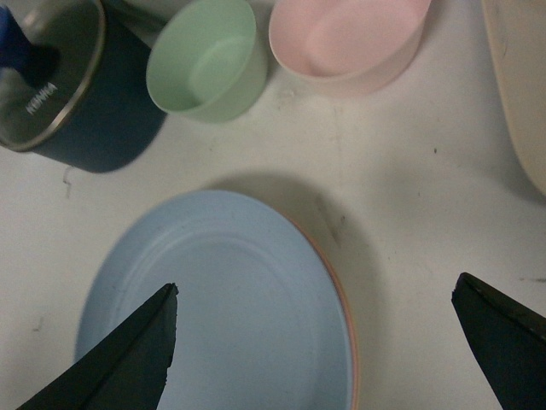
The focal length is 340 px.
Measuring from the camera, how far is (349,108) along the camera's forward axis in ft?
0.88

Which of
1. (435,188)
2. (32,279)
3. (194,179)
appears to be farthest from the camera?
(32,279)

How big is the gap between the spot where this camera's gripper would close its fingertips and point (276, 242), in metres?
0.14

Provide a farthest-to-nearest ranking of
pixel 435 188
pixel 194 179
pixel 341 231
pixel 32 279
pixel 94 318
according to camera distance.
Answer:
pixel 32 279, pixel 194 179, pixel 94 318, pixel 341 231, pixel 435 188

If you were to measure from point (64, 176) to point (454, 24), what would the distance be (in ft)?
1.44

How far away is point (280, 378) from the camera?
0.738 ft

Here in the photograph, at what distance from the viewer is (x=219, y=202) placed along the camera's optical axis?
25.5 cm

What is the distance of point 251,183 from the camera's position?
29.3 centimetres

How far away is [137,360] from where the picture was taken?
0.248 feet

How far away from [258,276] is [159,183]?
0.16 meters

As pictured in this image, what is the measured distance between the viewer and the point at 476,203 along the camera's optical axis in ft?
0.69

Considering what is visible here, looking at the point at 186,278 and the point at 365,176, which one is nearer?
the point at 365,176

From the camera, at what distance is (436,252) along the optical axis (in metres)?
0.21

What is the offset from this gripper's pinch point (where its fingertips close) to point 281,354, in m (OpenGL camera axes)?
(-0.002, -0.075, -0.128)

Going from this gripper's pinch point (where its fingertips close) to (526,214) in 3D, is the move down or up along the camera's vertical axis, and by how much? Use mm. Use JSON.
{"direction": "up", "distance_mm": 19}

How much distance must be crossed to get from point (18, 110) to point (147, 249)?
183 mm

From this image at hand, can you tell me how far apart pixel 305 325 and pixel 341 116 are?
15.9cm

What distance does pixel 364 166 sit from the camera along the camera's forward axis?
25.1cm

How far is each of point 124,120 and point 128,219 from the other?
0.10 metres

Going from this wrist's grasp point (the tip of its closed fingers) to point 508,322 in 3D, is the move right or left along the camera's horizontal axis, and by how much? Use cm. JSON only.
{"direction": "right", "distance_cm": 4.7}

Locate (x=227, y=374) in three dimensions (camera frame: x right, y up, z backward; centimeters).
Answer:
(-3.3, -12.0, -24.5)

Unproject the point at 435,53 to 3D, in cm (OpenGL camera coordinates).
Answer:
(11.8, 11.3, -24.4)

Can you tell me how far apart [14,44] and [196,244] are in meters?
0.24

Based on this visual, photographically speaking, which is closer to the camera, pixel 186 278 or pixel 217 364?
pixel 217 364

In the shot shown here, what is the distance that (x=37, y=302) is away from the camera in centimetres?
38.4

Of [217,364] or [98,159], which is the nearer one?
[217,364]

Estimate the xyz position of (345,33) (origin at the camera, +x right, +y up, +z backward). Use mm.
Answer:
(59, 144, -278)
